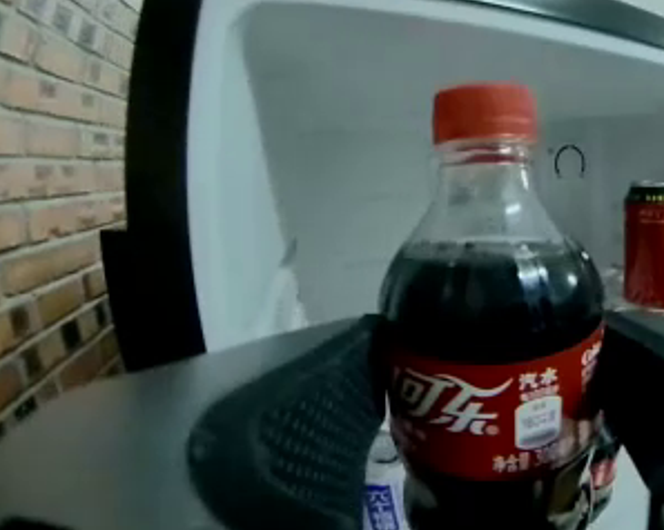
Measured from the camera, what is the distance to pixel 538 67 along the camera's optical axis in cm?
11.9

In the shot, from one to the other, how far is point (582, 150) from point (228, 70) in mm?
375

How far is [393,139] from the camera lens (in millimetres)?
290

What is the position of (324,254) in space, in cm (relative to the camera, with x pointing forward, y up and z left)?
(31.5, 0.9, 0.7)

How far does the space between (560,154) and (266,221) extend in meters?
0.317

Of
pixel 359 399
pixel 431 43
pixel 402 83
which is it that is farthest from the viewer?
pixel 402 83

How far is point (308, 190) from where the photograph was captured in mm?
298

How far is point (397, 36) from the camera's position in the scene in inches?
4.08

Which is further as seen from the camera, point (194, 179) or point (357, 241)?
point (357, 241)

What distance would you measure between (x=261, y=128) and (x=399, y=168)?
0.181 metres

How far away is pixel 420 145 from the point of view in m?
0.293

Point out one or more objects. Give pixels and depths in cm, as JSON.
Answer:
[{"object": "bottle", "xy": [493, 384], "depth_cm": 6.4}]

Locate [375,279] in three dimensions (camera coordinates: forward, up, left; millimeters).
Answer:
(322, -14, -39)

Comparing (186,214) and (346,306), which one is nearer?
(186,214)

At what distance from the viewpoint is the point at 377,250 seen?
316 mm

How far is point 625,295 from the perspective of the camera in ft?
0.769

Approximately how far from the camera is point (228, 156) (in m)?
0.108

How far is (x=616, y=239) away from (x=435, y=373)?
14.58 inches
